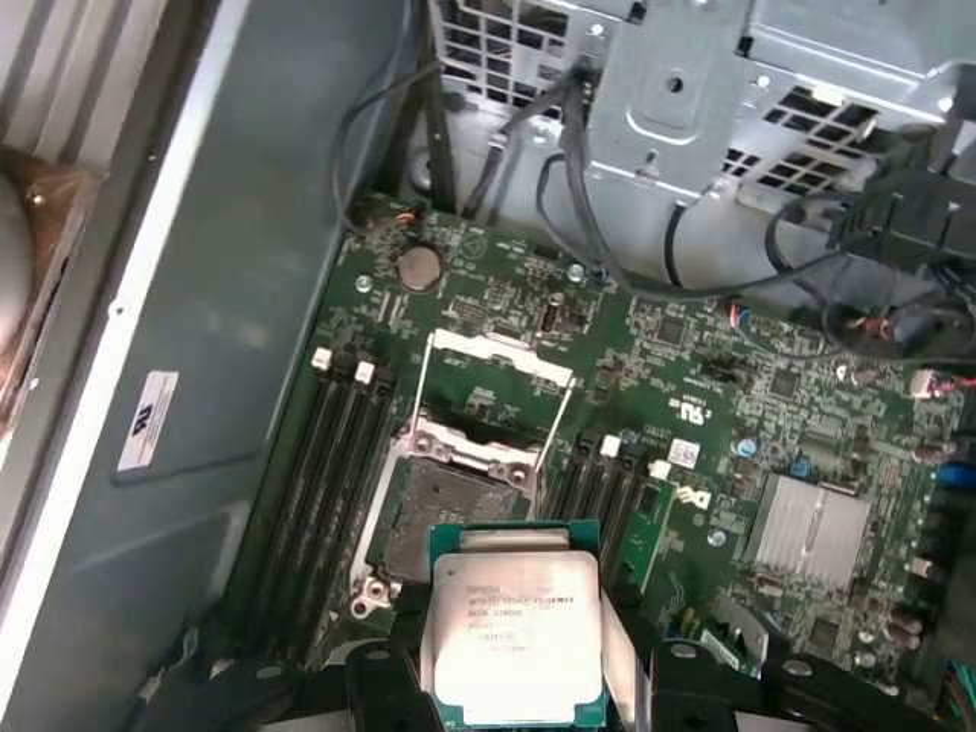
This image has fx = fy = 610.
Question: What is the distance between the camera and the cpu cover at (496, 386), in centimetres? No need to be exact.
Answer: 29 cm.

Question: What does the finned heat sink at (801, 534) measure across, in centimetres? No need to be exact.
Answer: 5 cm.

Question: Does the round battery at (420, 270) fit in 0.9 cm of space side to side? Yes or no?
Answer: No.

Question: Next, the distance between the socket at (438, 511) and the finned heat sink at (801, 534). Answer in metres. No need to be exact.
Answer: 0.17 m.

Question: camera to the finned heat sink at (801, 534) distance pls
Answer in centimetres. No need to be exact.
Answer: 27 cm.

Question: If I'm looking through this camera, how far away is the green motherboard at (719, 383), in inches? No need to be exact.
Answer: 11 in.

